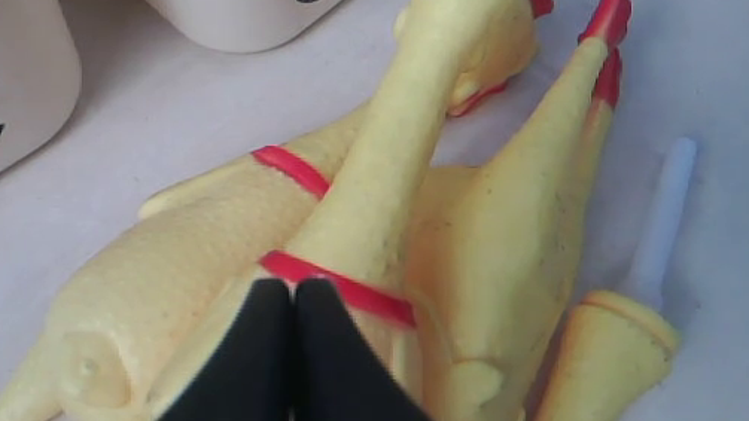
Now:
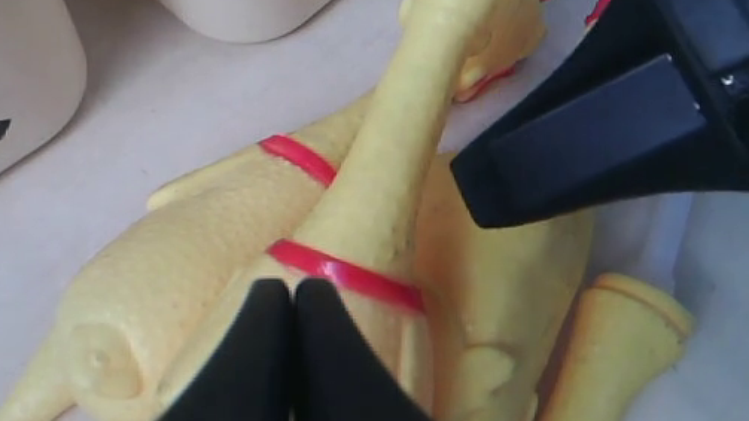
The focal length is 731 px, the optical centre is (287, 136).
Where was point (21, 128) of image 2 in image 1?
[14, 133]
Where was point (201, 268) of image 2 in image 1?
[193, 277]
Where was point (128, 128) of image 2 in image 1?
[122, 135]
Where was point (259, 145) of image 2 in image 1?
[252, 155]
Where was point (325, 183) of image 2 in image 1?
[318, 195]
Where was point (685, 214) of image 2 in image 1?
[674, 233]
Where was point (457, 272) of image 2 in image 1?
[448, 287]
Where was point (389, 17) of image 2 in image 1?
[384, 30]
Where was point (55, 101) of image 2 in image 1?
[49, 107]
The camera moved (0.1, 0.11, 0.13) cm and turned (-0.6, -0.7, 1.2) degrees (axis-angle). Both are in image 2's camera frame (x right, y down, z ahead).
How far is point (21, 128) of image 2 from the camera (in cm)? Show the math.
Same point in image 1: (14, 133)
Lens distortion: small
With the camera's turn undone = (14, 133) rotated by (0.6, 0.7, -1.2) degrees = (24, 131)
Disparity in x = 24 - 21 = 3 px, too small to triangulate
Depth by eye ~ 33.2 cm
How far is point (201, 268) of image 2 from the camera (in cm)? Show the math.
Same point in image 1: (193, 277)
Lens distortion: small
With the camera's turn undone = (193, 277) rotated by (0.6, 0.7, -1.2) degrees = (205, 271)
Disparity in x = 205 - 201 = 4 px, too small to triangulate
Depth by eye ~ 25.7 cm
